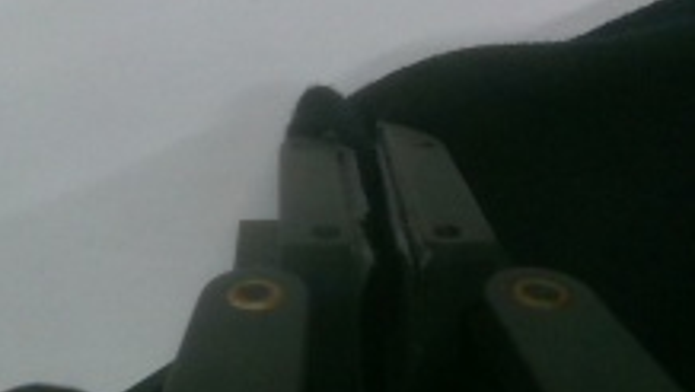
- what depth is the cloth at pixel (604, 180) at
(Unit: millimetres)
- The camera is 104 millimetres from the cloth at pixel (604, 180).
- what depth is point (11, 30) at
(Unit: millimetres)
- The camera is 118 millimetres from point (11, 30).
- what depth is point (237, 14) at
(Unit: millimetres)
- The camera is 126 millimetres from point (237, 14).
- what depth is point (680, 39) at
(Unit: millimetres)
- The camera is 117 millimetres from point (680, 39).
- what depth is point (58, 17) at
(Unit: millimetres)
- The camera is 120 millimetres from point (58, 17).
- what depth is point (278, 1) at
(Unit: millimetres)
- The camera is 128 millimetres from point (278, 1).
